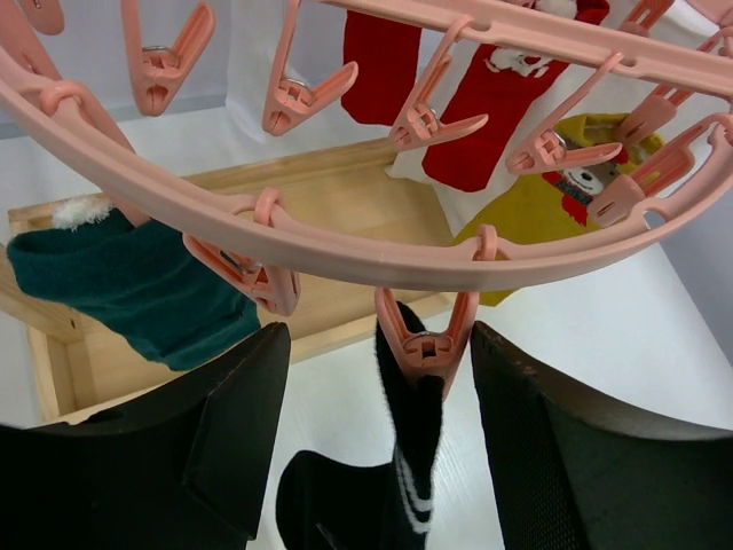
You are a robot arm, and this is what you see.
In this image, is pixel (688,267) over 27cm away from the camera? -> Yes.
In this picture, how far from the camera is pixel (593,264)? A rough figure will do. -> 13cm.
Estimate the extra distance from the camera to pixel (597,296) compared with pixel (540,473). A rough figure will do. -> 55cm.
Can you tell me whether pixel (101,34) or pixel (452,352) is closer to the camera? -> Pixel (452,352).
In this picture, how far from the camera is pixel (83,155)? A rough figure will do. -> 10cm.
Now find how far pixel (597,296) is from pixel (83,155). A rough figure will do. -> 66cm.
